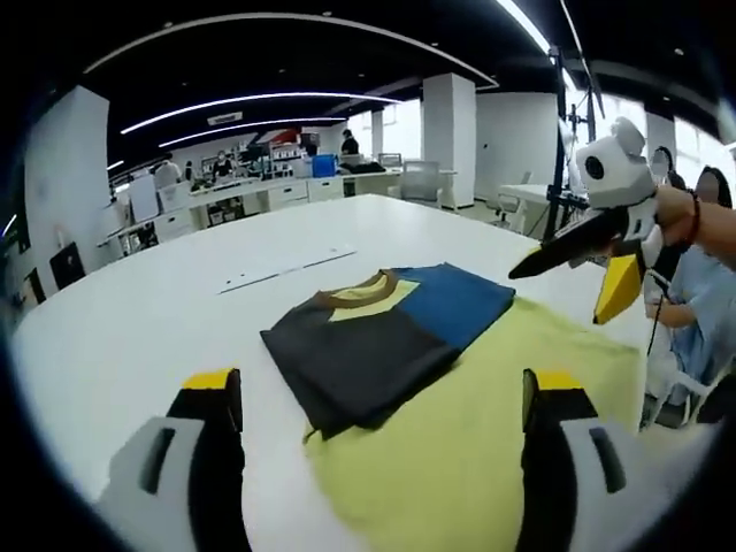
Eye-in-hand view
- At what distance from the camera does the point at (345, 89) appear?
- 445.9 cm or so.
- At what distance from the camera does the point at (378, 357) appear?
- 24.3 cm or so.
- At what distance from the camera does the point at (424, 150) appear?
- 430.2 cm or so.
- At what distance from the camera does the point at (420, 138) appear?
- 481.6 cm or so.
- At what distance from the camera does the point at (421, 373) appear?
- 22.2 cm or so.
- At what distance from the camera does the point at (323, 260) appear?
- 47.4 cm or so.
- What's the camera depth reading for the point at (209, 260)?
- Estimated at 49.9 cm.
